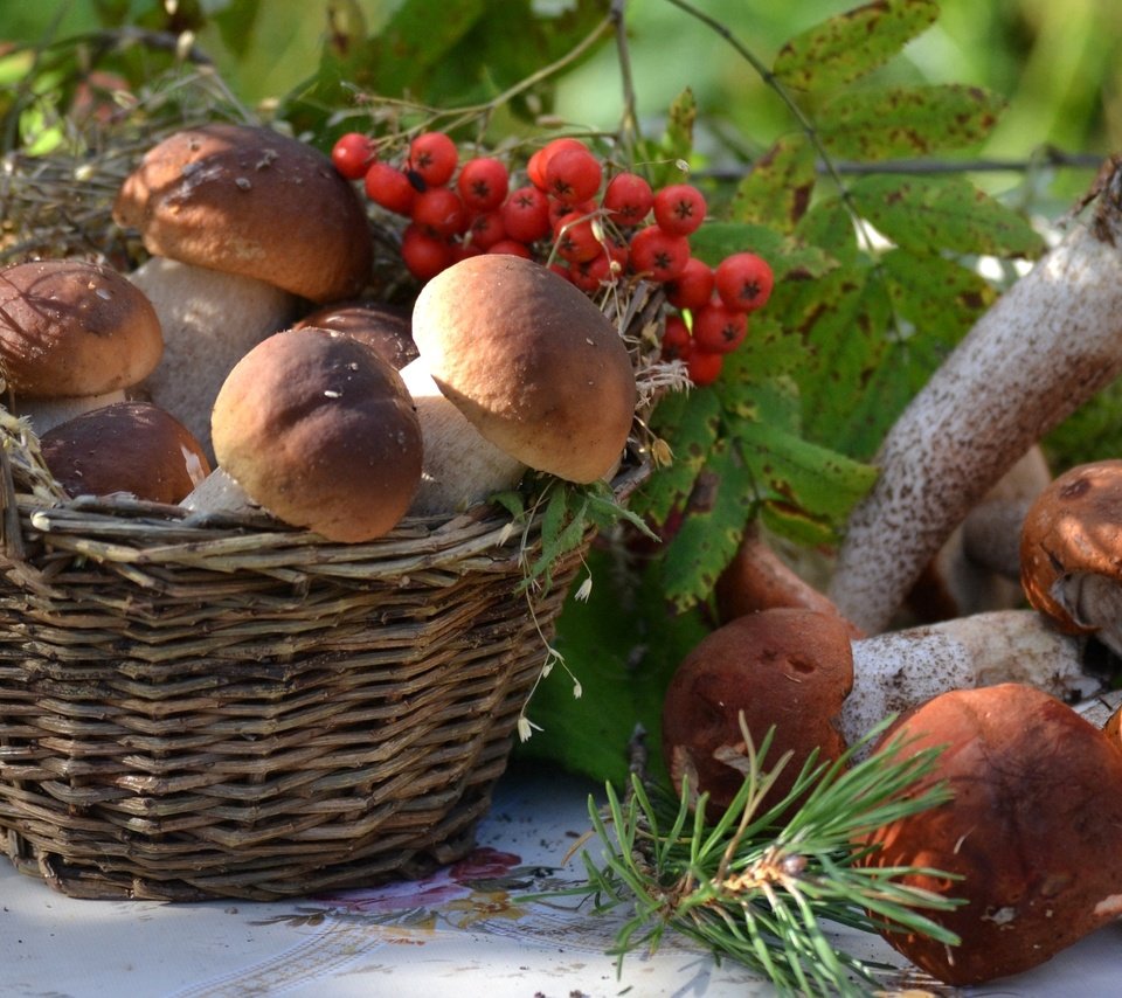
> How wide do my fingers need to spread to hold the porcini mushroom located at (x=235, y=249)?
Probably around 60 mm.
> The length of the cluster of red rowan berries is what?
107 mm end to end.
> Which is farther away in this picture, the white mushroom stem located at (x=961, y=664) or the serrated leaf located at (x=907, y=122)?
The serrated leaf is further away.
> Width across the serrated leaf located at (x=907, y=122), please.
About 19 mm.
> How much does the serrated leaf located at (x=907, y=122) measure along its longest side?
Looks like 51 mm.
